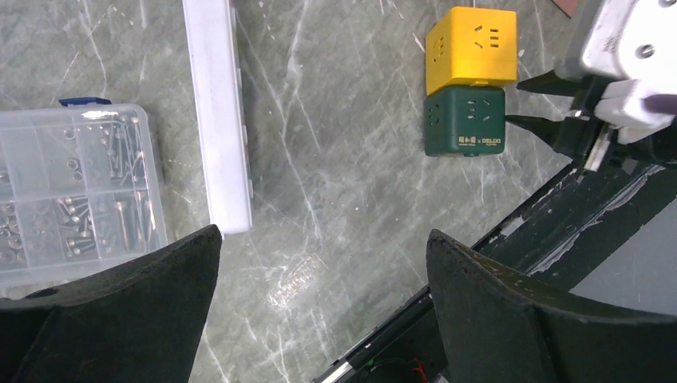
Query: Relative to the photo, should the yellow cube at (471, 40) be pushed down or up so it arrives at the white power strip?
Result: Down.
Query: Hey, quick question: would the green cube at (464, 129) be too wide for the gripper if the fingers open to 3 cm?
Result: Yes.
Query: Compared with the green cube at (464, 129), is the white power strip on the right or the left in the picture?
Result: Left.
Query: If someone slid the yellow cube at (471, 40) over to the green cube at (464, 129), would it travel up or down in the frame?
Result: Down.
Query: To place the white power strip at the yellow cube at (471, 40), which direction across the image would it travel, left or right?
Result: Right.
